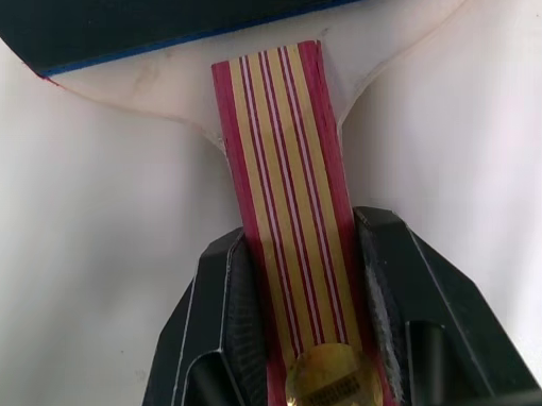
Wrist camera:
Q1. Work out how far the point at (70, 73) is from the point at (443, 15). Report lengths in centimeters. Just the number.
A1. 8.9

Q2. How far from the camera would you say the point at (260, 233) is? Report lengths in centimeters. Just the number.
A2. 8.7

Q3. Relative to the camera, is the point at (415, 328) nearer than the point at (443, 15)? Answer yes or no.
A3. yes

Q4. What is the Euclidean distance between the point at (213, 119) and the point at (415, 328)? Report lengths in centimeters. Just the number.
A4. 6.2

